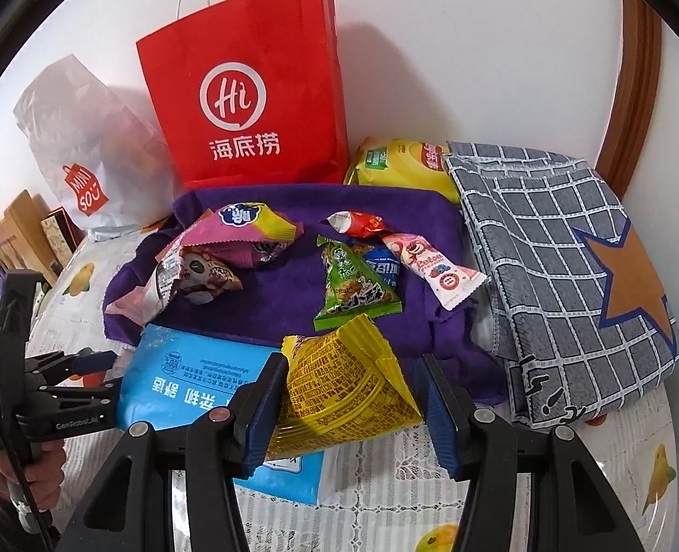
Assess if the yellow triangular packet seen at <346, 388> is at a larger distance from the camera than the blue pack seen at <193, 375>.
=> No
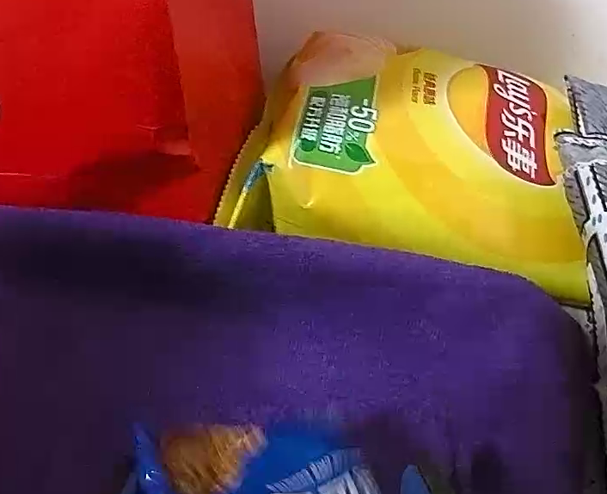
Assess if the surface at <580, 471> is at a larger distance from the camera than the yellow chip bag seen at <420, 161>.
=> No
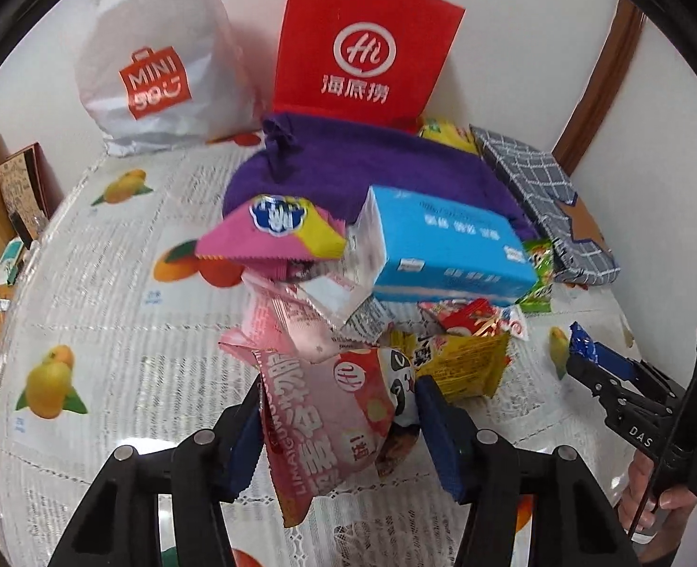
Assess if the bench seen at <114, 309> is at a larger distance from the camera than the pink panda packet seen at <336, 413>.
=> Yes
